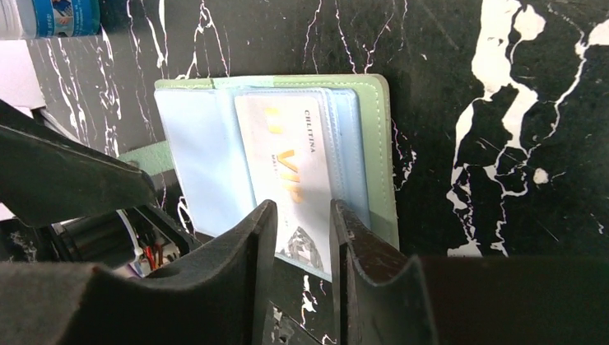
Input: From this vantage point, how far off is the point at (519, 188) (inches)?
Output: 4.2 inches
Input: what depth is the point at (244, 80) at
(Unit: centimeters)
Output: 17.8 centimeters
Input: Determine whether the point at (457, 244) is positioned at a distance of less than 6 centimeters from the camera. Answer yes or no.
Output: no
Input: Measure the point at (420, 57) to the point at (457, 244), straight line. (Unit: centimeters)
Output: 6.8 centimeters
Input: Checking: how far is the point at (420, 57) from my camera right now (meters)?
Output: 0.116 meters
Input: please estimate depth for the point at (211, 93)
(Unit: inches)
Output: 7.3 inches
